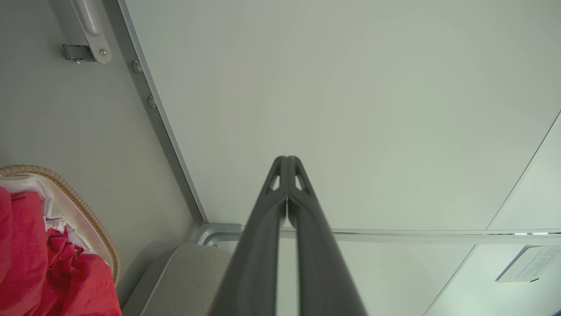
How far off is the surface at (306, 111) from whoever took this picture? about 59.9cm
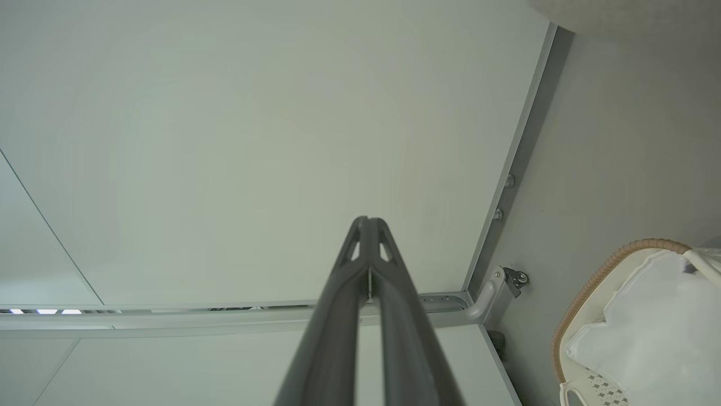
How far off is the surface at (485, 29) from whoever took this picture? about 51.5cm
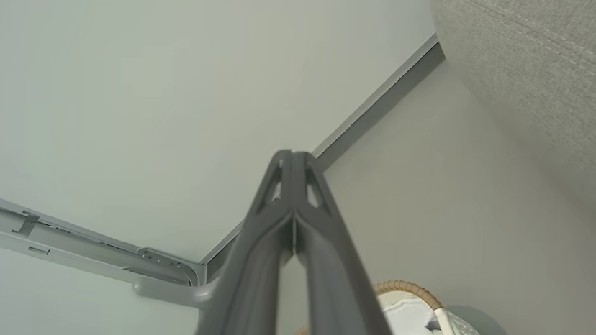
How far off is the surface at (173, 107) from whoever took this picture? about 63.8cm
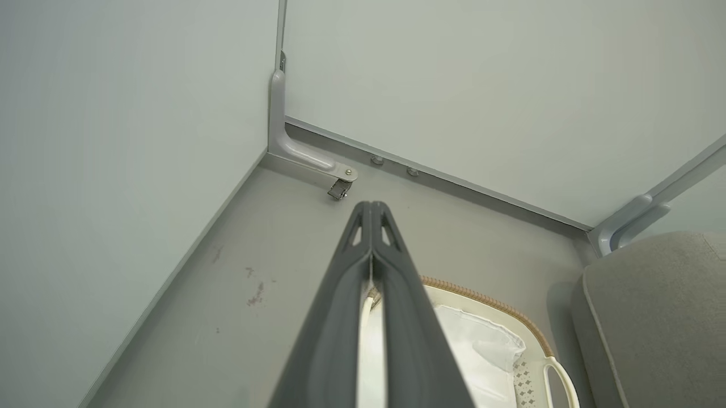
How far off is the surface at (417, 189) from whoever took this picture? about 77.8cm
